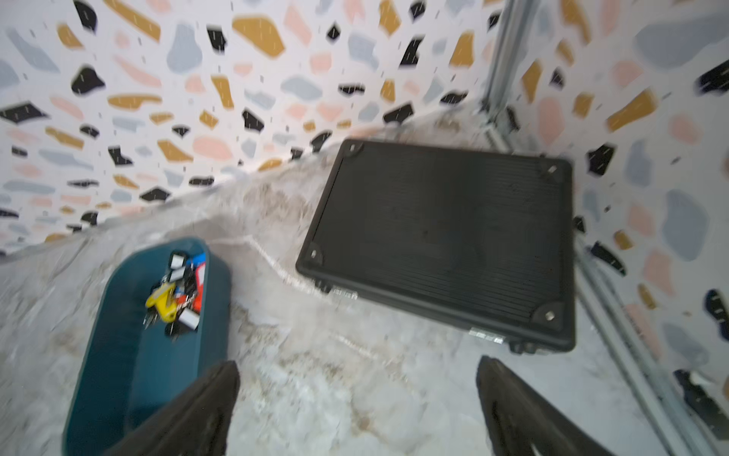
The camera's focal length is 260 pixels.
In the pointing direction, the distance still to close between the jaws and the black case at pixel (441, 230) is 19.9cm.
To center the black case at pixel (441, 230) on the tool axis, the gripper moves 9.2cm to the right and 4.7cm down.
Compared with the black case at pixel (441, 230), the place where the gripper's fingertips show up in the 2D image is lower.
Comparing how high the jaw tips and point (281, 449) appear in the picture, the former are higher.
